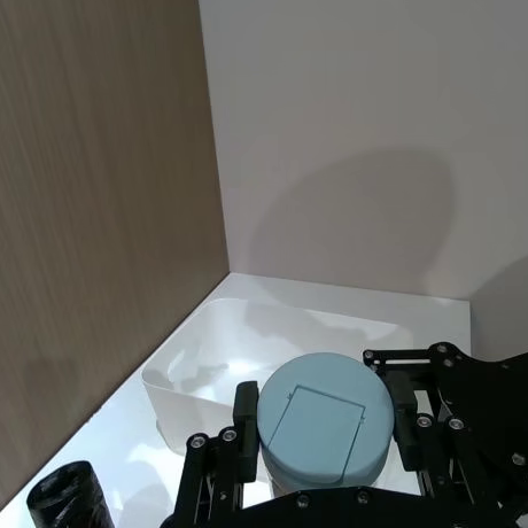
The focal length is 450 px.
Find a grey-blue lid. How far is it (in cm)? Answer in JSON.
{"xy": [324, 408], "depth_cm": 16.7}
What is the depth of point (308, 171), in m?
0.848
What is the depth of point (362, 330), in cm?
61.8
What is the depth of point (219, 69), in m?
0.813
